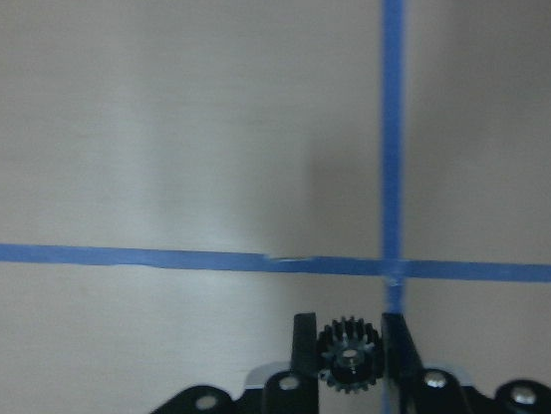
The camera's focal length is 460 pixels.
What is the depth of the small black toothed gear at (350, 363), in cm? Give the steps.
Actual span ~ 2.0 cm
Endpoints: (347, 321), (352, 390)
Apparent span = sqrt((352 - 347)**2 + (390 - 321)**2) = 69 px
Depth = focal length * actual span / apparent span = 460 * 2.0 / 69 = 13.3 cm
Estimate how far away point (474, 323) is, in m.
0.240
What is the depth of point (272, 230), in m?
0.231
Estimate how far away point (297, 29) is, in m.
0.207
